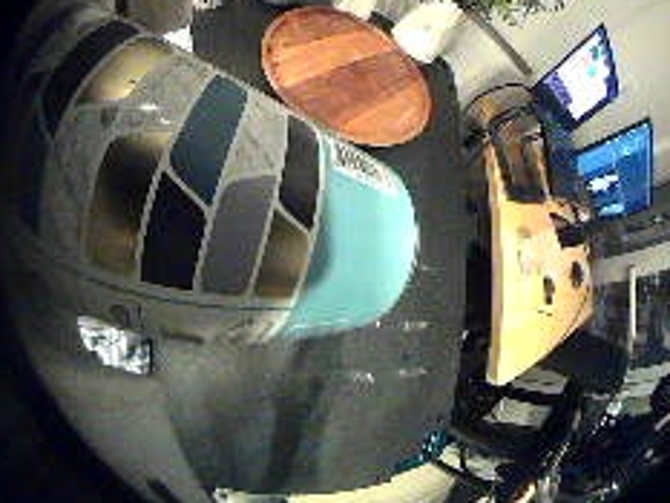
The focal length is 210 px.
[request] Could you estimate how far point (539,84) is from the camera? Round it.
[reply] 23 cm
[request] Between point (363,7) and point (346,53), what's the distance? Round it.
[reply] 12 cm
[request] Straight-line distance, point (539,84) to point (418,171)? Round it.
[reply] 37 cm
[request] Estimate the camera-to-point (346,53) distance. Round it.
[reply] 22 cm
